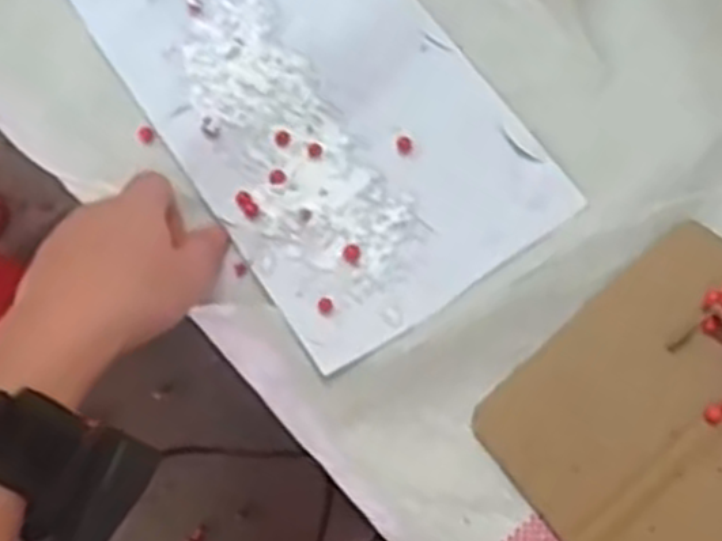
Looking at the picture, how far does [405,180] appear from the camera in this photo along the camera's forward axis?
1.638ft

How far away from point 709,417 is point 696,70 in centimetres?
17.4

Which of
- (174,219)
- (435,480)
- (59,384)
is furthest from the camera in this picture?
(174,219)

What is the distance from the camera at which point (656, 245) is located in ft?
1.492

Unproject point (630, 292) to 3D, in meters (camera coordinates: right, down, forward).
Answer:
(0.121, 0.010, 0.447)

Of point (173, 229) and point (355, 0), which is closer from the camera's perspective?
point (173, 229)

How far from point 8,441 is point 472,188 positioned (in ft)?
0.753

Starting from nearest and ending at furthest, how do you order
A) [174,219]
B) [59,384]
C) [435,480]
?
[59,384]
[435,480]
[174,219]

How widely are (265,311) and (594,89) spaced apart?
191 millimetres

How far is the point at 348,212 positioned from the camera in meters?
0.498

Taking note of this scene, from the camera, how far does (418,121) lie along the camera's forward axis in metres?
0.505

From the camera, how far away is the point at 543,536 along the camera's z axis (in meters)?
0.434

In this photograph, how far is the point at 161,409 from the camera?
44.28 inches

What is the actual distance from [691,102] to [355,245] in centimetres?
17.6

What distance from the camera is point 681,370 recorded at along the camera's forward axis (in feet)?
1.427

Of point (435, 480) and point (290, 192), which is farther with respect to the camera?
point (290, 192)

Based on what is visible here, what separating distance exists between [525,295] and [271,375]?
4.79 inches

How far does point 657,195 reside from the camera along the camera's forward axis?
1.525ft

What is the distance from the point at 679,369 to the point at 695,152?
0.352ft

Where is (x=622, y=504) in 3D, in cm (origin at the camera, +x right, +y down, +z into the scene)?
(11.3, 10.2, 42.7)

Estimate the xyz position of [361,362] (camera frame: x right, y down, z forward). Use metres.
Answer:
(0.001, 0.041, 0.460)

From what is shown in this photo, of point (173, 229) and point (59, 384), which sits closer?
point (59, 384)

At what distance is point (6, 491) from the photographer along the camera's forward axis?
1.225ft
